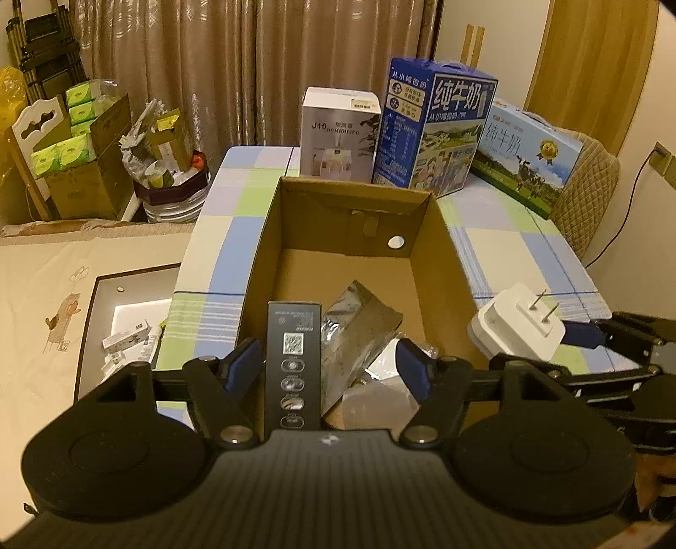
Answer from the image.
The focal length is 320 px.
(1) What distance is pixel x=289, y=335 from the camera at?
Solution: 24.3 cm.
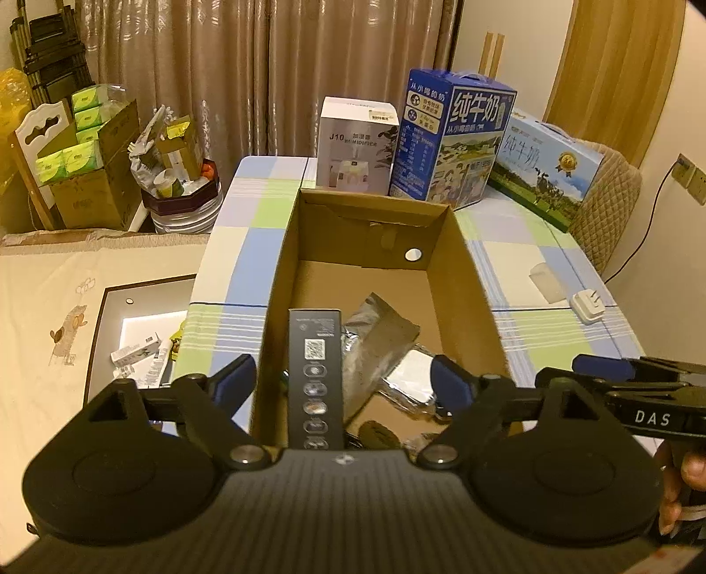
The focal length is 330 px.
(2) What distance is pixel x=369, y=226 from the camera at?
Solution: 46.1 cm.
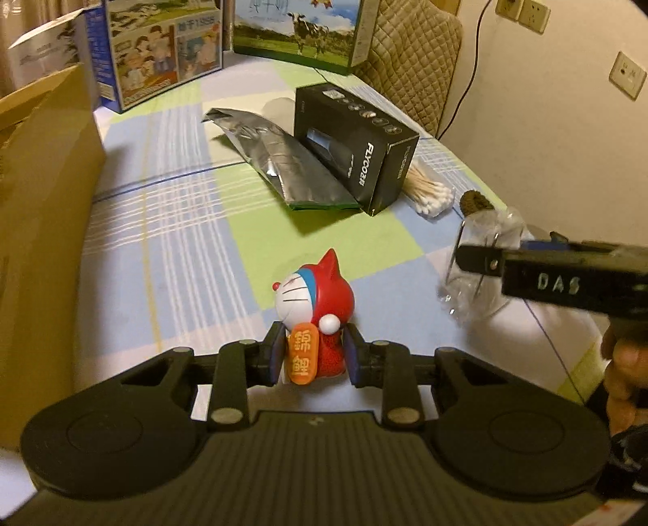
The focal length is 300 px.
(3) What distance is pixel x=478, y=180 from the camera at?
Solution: 34.7 cm.
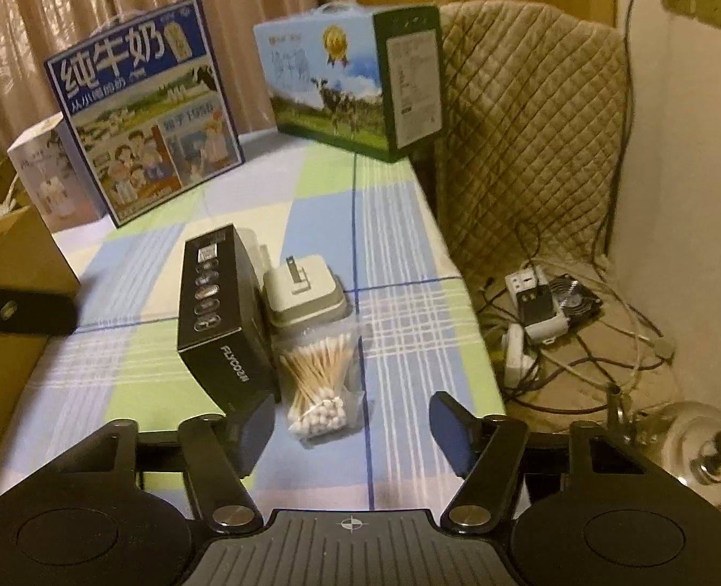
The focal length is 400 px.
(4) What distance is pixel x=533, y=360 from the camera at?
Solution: 60.9 cm.
